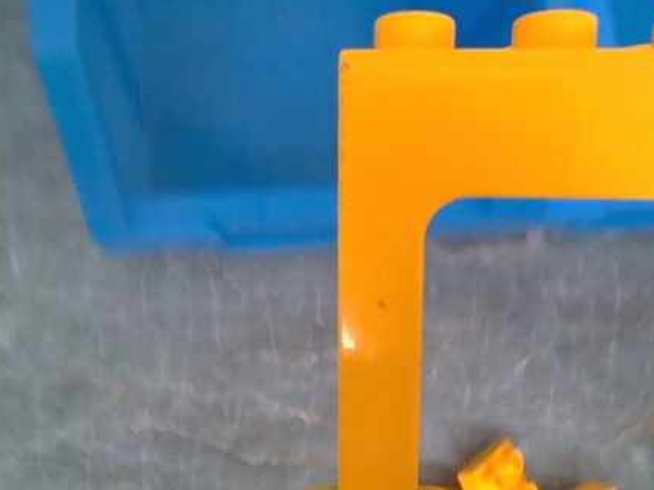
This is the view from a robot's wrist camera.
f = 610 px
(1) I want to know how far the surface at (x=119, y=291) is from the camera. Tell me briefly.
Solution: Maybe 10.1 in.
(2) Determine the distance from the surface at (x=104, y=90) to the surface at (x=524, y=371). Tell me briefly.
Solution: 8.3 in or so.
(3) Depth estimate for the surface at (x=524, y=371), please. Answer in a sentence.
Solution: It's 10.9 in away.
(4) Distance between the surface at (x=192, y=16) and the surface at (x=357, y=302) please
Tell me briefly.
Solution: Close to 9.7 in.
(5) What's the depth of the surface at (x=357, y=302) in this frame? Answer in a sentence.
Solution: I'd estimate 2.7 in.
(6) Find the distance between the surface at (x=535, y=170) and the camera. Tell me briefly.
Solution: Approximately 2.5 in.
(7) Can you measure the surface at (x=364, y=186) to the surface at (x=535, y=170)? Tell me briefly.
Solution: About 0.7 in.
